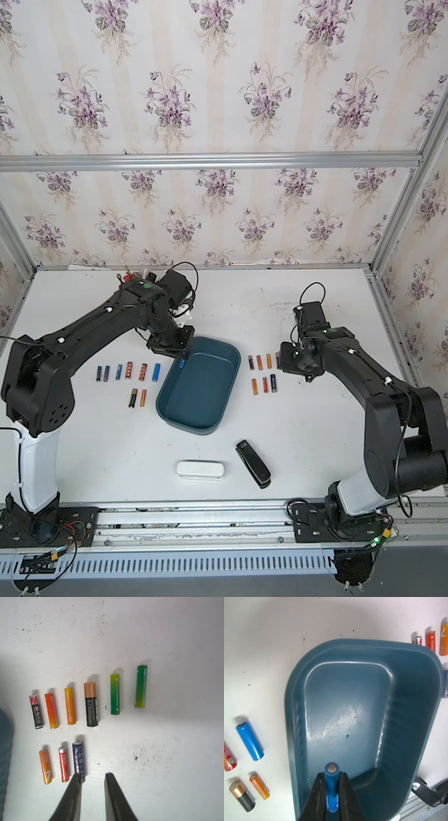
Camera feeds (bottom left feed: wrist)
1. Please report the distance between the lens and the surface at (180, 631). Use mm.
I'd say 143 mm.
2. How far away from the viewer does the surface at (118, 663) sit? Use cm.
Depth: 14.7 cm.
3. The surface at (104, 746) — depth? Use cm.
Depth: 15.8 cm.
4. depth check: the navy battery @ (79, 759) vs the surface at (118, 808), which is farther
The navy battery @ (79, 759) is further away.
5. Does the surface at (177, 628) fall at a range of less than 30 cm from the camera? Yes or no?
Yes
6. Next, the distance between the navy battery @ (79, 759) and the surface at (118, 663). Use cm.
roughly 11.7 cm
